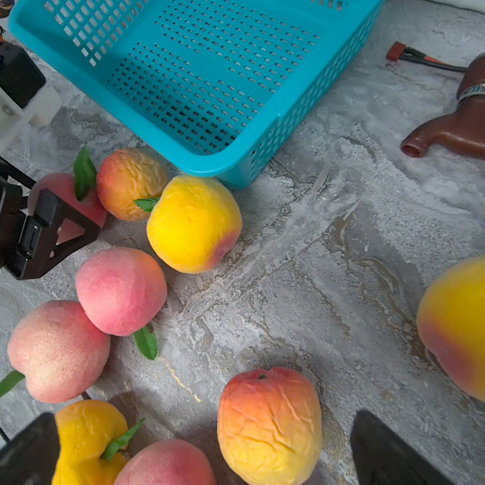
After turning the image 90 degrees clockwise, is the brown faucet above or below the blushed peach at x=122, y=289?
Below
If I drag the brown faucet straight toward the blushed peach, which way does it move in the image, right or left?
Left
When a scanner sweeps this picture from top to bottom, does it reach the brown faucet later than the blushed peach?
No
Suppose the gripper picks items starting from the bottom of the frame and working up. Which of the blushed peach or the brown faucet does it pick first?
The blushed peach
